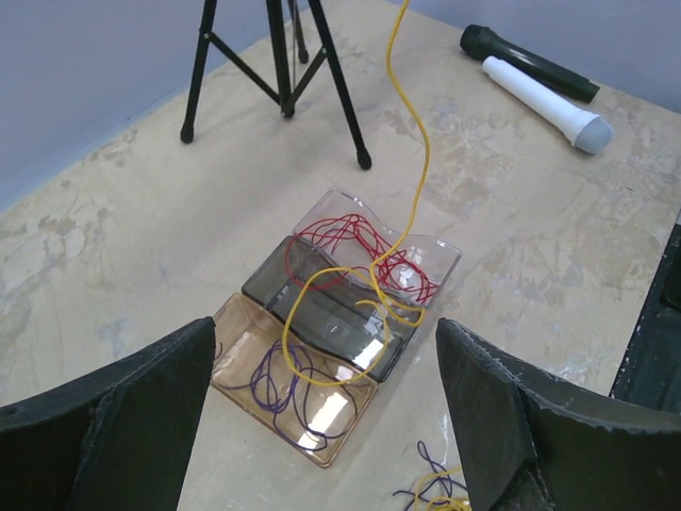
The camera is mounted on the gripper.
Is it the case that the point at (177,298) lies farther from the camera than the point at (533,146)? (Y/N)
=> N
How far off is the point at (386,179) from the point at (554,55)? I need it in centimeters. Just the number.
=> 42.0
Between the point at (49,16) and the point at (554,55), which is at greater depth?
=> point at (554,55)
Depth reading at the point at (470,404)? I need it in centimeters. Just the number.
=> 11.0
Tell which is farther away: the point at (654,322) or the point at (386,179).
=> point at (386,179)
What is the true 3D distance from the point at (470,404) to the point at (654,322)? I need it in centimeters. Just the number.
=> 45.9
